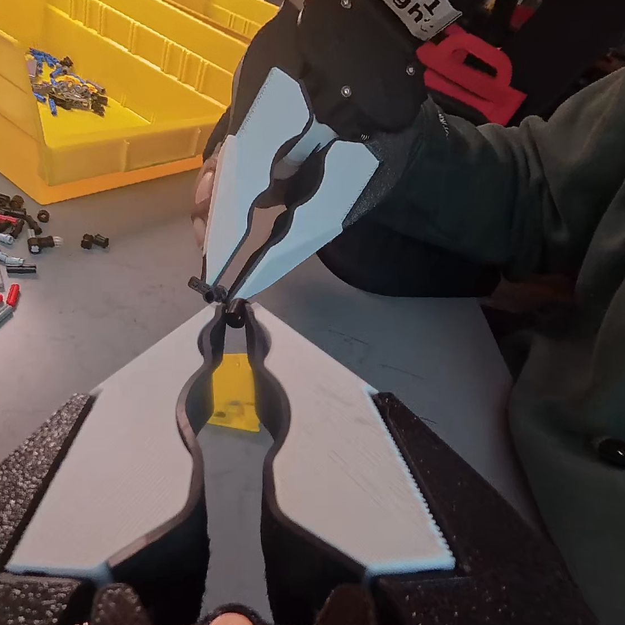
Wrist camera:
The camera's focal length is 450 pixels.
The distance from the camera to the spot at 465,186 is 351 mm.
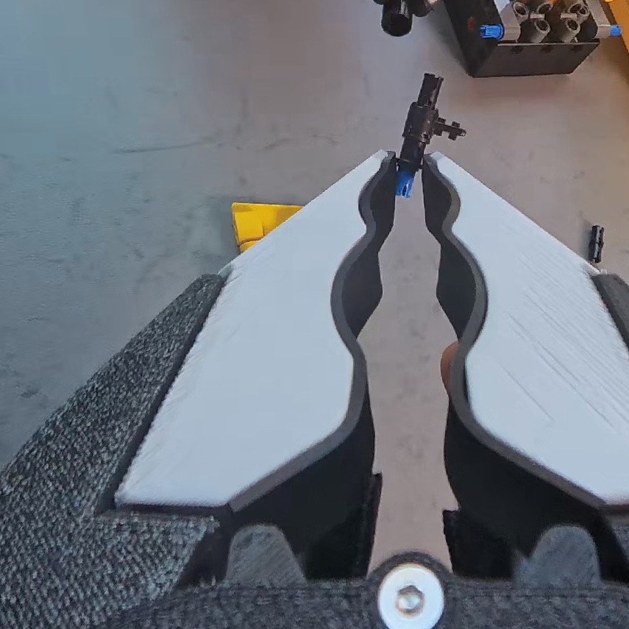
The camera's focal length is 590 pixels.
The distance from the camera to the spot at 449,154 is 231 mm.
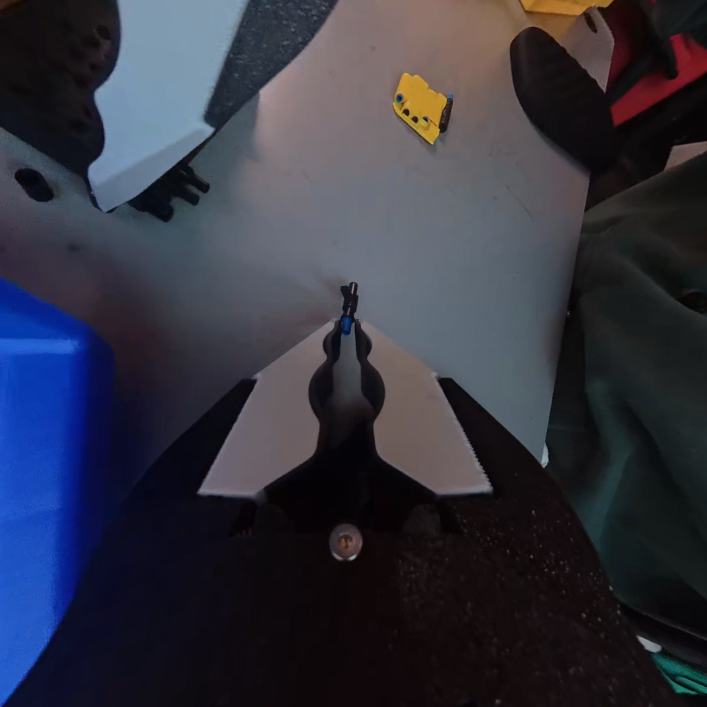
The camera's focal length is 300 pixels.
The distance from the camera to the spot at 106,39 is 110 mm.
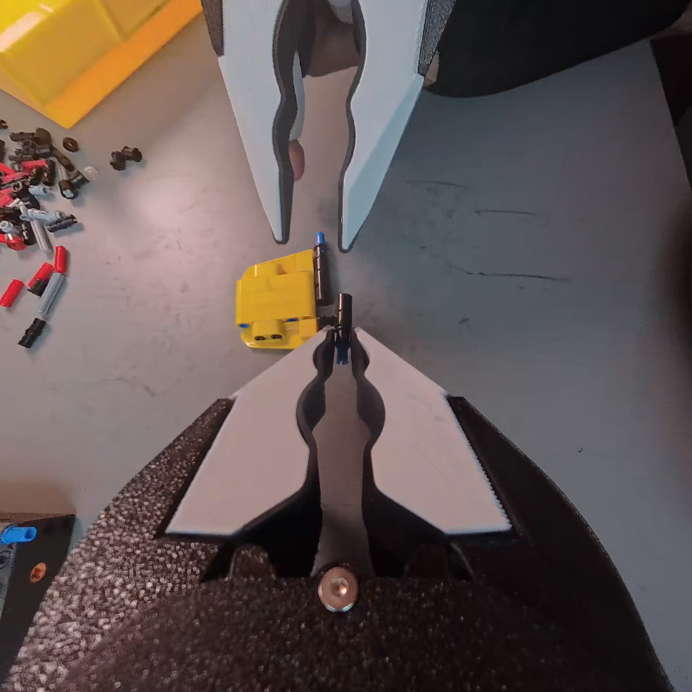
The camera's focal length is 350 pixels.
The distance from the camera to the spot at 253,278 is 176 mm.
